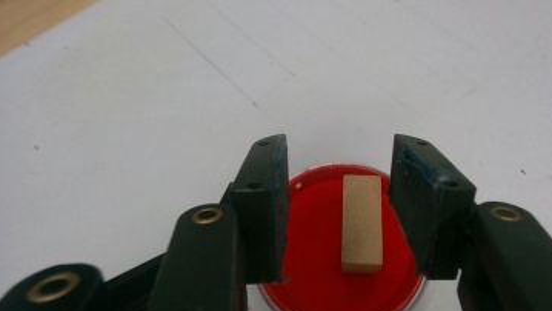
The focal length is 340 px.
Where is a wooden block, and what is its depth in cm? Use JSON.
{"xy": [362, 187], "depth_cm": 13.1}
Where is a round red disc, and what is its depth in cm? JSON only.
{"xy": [337, 304], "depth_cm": 13.7}
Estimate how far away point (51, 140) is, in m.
0.19
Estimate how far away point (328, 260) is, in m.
0.14
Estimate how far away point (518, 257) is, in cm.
6.4
